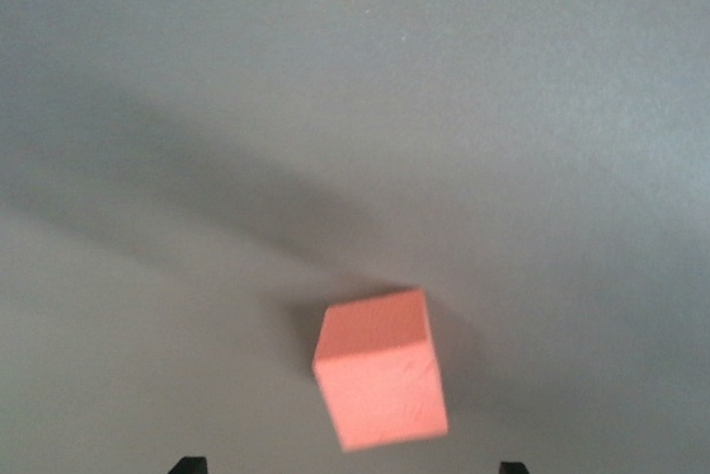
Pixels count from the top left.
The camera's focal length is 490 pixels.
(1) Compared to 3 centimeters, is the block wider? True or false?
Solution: True
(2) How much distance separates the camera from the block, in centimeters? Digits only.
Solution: 25.0
